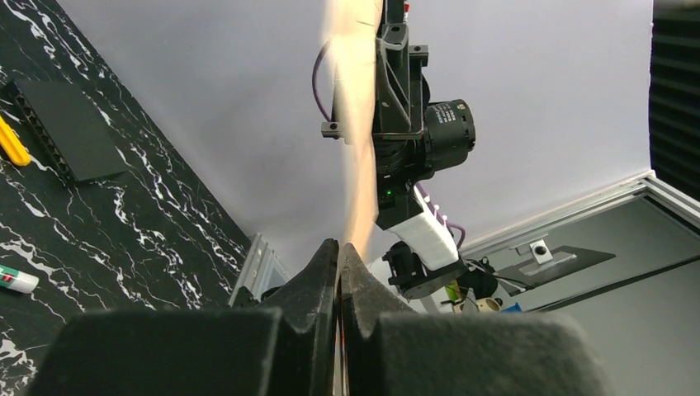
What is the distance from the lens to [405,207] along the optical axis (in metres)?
0.435

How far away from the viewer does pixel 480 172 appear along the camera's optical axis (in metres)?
0.822

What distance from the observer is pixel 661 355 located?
2.483 metres

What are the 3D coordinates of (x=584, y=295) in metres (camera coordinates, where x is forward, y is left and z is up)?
(2.851, -1.949, -0.762)

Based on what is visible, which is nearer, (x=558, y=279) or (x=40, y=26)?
(x=40, y=26)

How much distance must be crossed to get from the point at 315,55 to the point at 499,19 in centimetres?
35.6

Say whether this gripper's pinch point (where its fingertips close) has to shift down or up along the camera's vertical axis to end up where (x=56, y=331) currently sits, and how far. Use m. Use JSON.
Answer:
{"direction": "down", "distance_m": 0.138}

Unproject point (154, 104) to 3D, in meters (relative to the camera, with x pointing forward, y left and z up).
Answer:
(0.762, 0.406, 0.209)

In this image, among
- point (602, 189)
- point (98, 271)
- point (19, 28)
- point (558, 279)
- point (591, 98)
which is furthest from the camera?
point (602, 189)

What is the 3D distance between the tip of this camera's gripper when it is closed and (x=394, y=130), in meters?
0.148

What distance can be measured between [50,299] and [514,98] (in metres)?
0.840

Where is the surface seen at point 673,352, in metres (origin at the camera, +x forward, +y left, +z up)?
(2.472, -2.307, -1.059)

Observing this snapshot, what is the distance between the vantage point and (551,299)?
291.9 cm

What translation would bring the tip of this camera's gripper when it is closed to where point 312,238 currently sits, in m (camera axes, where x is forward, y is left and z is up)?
(0.808, 0.081, -0.082)

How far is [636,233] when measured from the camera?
117.18 inches

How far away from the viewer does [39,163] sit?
48.8cm

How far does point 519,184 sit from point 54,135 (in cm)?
89.4

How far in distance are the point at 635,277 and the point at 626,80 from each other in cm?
285.3

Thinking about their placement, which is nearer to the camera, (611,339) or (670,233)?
(611,339)

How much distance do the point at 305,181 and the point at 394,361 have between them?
2.773 ft

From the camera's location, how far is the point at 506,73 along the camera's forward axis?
2.311 ft

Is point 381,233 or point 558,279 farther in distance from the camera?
point 381,233

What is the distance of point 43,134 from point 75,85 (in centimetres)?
12.2

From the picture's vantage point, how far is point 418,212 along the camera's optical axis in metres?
0.451

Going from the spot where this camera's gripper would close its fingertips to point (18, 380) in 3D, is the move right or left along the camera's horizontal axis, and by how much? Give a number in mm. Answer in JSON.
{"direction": "left", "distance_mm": 339}

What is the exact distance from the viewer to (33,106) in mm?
490

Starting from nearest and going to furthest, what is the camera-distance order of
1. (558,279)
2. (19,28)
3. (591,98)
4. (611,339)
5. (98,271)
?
(98,271), (19,28), (591,98), (558,279), (611,339)
